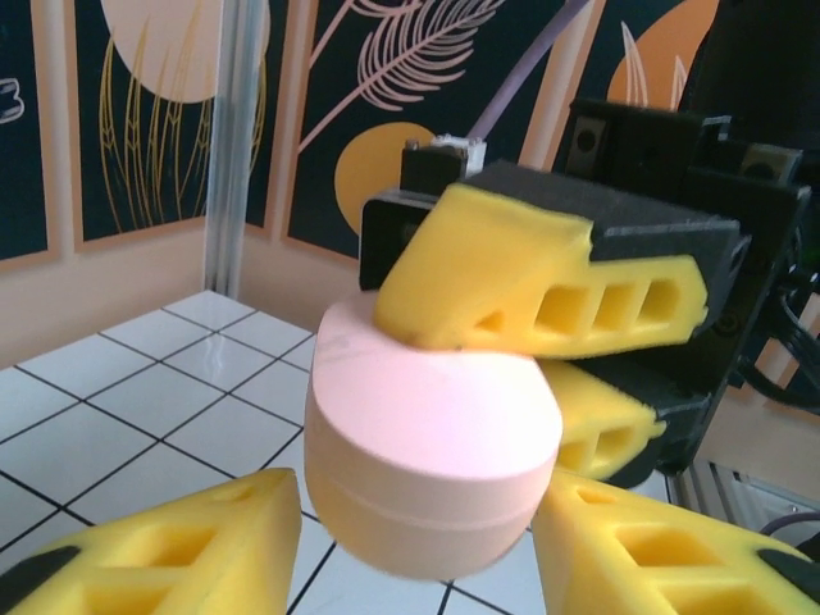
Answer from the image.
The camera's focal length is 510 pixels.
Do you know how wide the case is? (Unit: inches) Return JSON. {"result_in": 1.5}
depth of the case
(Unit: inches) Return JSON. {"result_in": 2.8}
